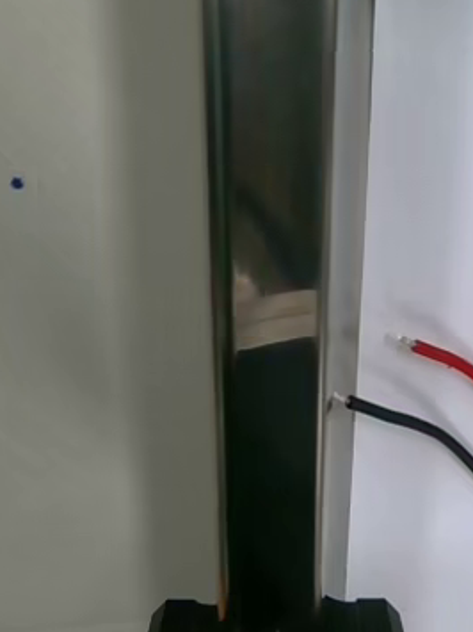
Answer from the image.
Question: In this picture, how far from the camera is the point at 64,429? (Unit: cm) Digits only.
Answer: 12

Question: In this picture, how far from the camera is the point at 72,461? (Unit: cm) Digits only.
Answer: 12

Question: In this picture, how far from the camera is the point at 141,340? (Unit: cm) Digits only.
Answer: 11

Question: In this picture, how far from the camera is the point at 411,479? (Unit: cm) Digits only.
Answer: 13

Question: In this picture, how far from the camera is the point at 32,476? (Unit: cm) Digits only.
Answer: 12

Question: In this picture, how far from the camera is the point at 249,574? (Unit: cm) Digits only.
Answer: 8

